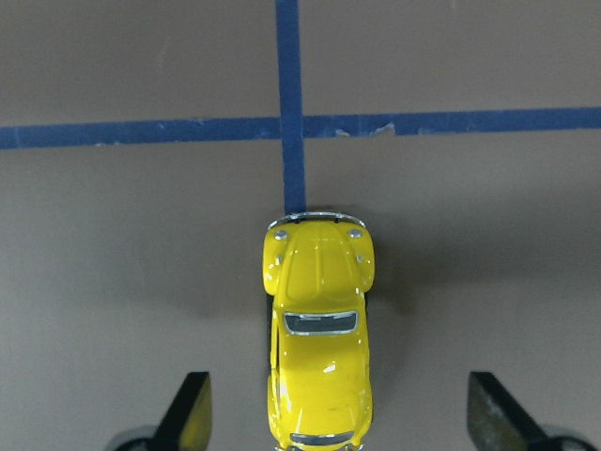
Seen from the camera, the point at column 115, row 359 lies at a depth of 21 centimeters.
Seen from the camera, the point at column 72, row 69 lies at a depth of 19 centimeters.
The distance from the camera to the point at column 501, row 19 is 19 centimeters.
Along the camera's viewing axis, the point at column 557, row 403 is 22 centimeters out.
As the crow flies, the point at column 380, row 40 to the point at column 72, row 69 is 14 centimeters.
